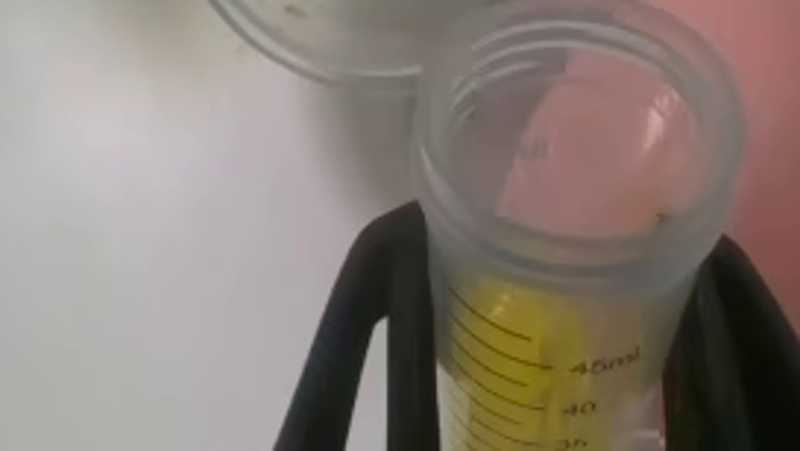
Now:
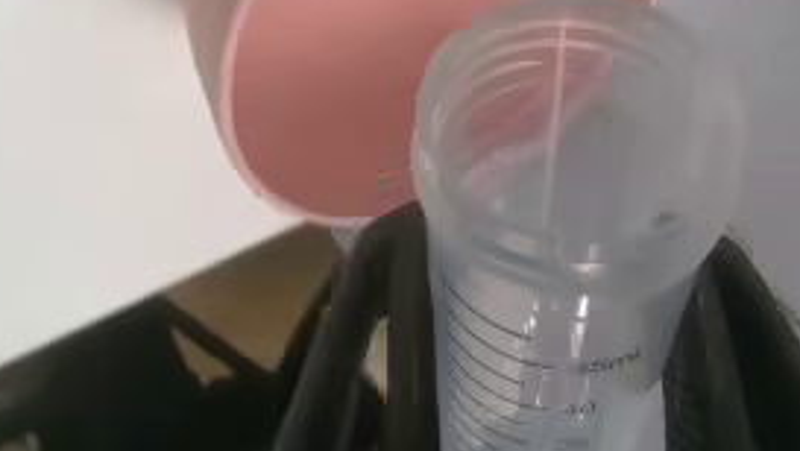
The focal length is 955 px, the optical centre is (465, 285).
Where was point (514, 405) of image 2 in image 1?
moved
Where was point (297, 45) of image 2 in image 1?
hidden
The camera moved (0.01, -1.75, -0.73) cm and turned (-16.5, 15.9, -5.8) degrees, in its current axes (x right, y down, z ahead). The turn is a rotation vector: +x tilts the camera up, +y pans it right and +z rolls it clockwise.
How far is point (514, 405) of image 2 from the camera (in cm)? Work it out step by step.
Match in image 1: it moved, so can't triangulate
Depth by eye ≈ 12.0 cm
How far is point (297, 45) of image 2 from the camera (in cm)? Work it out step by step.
Match in image 1: hidden, so can't triangulate
Depth by eye ≈ 29.5 cm
